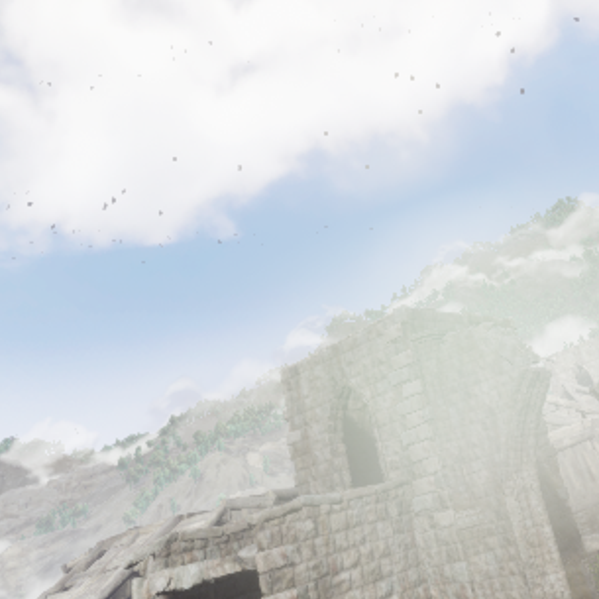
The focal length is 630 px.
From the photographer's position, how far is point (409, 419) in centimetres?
1811

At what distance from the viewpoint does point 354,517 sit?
1661 centimetres

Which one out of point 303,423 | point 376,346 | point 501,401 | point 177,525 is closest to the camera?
point 501,401

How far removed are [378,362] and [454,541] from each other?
17.2 feet

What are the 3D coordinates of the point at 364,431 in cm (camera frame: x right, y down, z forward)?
(258, 465, 2379)

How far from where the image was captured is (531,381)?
1563 cm

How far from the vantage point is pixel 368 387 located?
19.6m

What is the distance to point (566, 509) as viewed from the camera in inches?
790

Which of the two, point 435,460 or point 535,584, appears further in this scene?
point 435,460

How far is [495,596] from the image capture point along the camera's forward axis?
53.0 feet

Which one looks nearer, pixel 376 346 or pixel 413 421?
pixel 413 421

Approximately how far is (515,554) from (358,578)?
3833 millimetres

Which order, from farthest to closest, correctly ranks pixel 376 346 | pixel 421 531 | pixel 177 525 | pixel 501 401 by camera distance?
pixel 177 525
pixel 376 346
pixel 421 531
pixel 501 401

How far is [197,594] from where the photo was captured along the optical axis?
17.1 meters

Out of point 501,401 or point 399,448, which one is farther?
point 399,448

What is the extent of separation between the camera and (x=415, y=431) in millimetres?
17886

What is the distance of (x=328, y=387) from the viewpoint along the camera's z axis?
68.7 ft

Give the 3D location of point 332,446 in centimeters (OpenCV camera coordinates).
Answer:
(125, 441, 2048)

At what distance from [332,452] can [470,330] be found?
6.06 m

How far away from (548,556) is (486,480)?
225 cm

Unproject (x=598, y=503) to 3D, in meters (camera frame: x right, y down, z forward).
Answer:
(12.46, 8.41, 25.72)

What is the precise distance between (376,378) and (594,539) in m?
9.93

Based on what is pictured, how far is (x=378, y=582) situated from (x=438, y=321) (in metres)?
7.25
